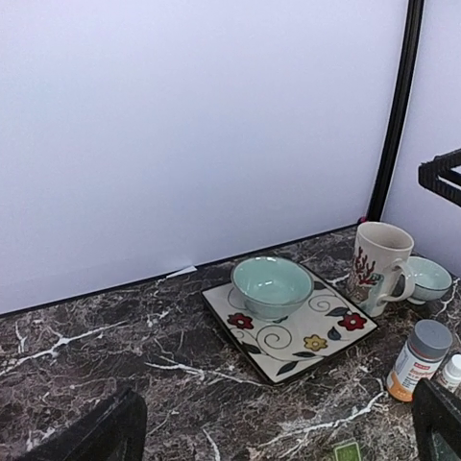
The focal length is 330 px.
Input: Suppose a caption reads 'the small white cap near (x=458, y=365) appears on the right side of the mug near (x=369, y=292)'. Is the caption in error?
Output: No
Input: Turn the image a quarter turn counterclockwise. Which of the mug near (x=369, y=292) or the small white cap near (x=458, y=365) would then be further left?
Output: The mug
Input: After mirroring the image top-to-bottom, which would appear higher, the mug near (x=369, y=292) or the small white cap near (x=458, y=365)?
Output: The small white cap
Input: Suppose the small white cap near (x=458, y=365) stays put and the mug near (x=369, y=292) is blown away from it. Would the mug near (x=369, y=292) drift to the right in the photo?
Output: No
